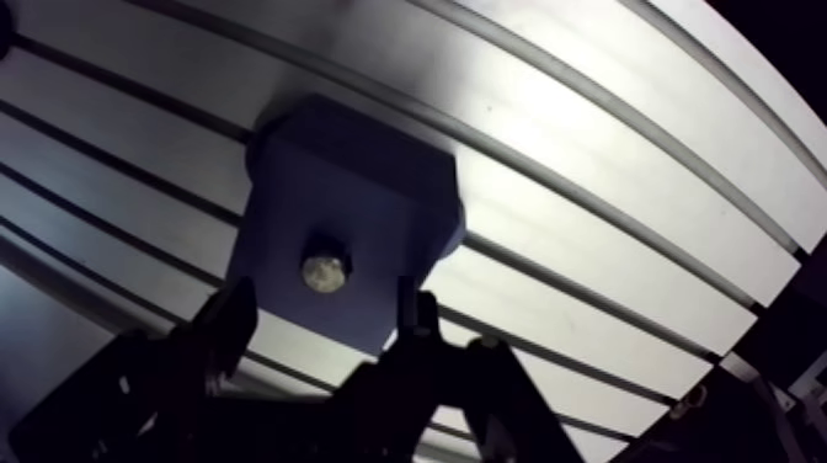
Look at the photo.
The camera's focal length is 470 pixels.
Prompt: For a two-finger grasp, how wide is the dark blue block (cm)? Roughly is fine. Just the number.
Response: 7

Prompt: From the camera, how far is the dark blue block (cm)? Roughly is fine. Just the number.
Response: 16

